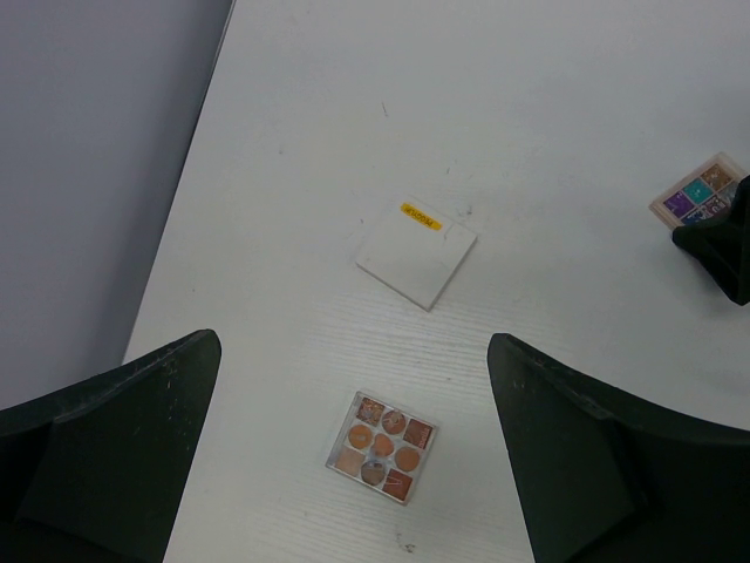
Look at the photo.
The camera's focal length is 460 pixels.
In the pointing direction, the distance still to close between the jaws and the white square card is eight inches.
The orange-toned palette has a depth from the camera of fourteen inches.
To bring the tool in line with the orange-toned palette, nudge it right.
